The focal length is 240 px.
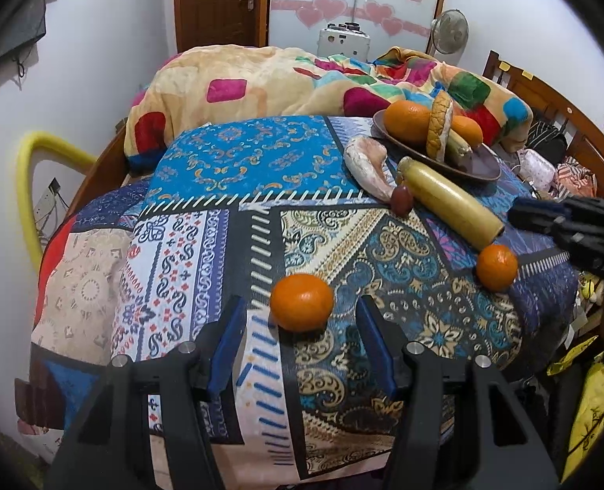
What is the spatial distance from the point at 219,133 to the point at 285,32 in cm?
190.8

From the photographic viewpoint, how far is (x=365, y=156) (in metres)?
0.216

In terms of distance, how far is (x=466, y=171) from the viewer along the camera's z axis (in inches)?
9.68

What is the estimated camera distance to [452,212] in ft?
0.560

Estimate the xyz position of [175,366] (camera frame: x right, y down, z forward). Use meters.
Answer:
(-0.042, 0.041, 0.065)

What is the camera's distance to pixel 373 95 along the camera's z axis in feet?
1.415

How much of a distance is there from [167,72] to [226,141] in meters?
0.496

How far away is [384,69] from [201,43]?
206.5 centimetres

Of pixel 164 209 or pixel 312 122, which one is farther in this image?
pixel 312 122

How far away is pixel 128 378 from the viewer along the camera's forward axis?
54mm

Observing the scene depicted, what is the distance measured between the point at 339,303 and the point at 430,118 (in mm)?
232

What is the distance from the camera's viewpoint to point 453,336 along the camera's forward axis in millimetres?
125

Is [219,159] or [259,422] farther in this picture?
[219,159]

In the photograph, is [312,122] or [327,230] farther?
[312,122]

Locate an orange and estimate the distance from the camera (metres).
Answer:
(301, 302), 0.116 metres

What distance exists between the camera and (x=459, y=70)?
0.551 m

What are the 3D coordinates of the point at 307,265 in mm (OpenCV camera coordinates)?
(4, 13, 159)

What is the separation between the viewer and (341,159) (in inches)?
9.64

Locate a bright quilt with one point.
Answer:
(262,84)
